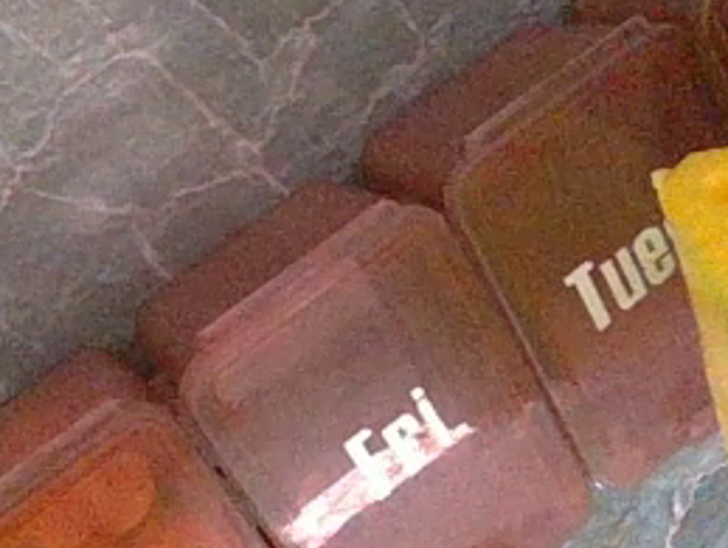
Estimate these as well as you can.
Is it the case that the spot at pixel 82,85 is closer to the camera than the spot at pixel 687,465? True or false?
true
At what distance from the camera does the spot at pixel 313,434 appear? (Unit: centimetres)
9.7 cm
How far does the spot at pixel 423,496 sit from the spot at pixel 473,296? (Unit: centimetres)
1.9 cm
what depth is the spot at pixel 473,296 at
(Unit: centimetres)
10.1 cm
What's the distance to the spot at pixel 141,111 from the camera position? (Unit: centimetres)
10.6 cm
Let me know the depth of the spot at pixel 423,496. (Unit: centimetres)
10.3 cm
In this picture, how far from the camera is the spot at pixel 645,265? (Unit: centimetres)
10.8 cm
